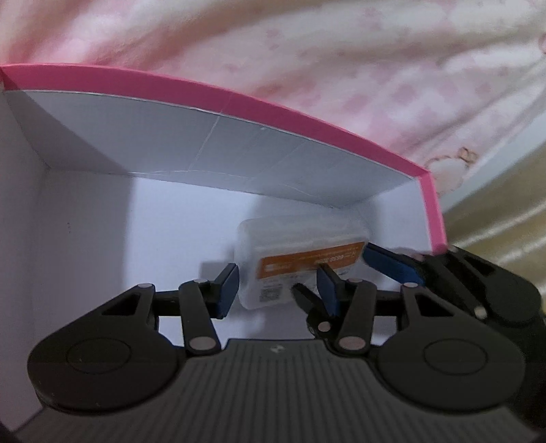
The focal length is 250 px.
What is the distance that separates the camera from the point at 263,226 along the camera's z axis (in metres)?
0.154

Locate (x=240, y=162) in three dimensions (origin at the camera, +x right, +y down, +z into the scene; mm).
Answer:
(-21, -30, 149)

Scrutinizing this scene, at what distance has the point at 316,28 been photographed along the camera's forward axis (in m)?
0.106

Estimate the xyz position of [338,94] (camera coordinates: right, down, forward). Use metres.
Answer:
(0.040, -0.076, 0.148)

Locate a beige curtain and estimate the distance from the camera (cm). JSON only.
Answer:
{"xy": [494, 221], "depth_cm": 41.3}

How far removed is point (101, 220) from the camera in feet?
0.476

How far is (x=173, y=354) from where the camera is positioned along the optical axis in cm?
5.4

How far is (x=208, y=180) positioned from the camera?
0.568 ft

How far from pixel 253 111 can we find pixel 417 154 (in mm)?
163

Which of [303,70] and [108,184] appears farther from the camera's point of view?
[108,184]

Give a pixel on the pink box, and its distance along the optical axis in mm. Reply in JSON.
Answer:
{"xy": [239, 98], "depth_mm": 95}

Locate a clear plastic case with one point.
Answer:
(300, 245)

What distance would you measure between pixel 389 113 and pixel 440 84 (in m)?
0.049

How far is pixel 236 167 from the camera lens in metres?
0.154

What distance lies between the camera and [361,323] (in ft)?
0.227

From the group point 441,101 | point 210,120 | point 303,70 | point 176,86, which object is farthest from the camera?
point 441,101

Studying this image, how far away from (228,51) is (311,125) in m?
0.058

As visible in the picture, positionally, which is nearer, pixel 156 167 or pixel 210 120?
pixel 210 120

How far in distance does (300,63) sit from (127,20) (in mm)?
95

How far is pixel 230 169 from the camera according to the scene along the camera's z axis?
157 millimetres
